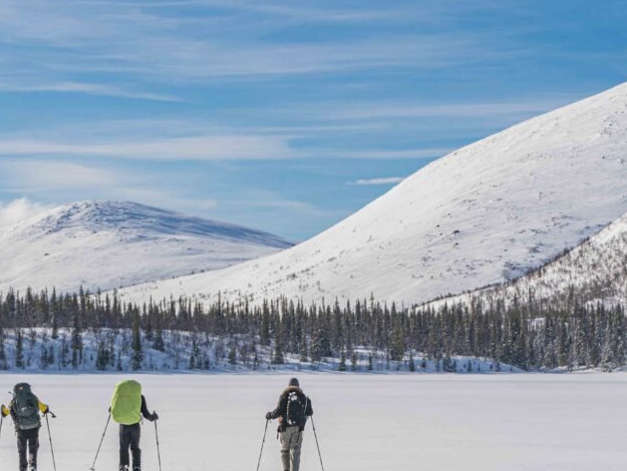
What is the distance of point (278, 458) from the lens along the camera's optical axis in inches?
1329

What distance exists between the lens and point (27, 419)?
2750 centimetres

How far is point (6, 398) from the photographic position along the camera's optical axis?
246 ft

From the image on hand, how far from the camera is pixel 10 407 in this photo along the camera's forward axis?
2808 cm

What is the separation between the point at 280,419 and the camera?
95.0ft

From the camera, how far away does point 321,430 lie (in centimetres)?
4575

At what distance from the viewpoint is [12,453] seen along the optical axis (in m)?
34.2

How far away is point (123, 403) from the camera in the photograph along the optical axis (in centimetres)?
2831

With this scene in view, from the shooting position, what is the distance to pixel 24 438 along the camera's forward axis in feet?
89.8

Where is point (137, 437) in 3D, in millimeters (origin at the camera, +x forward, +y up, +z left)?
(27738, -4951, 4312)
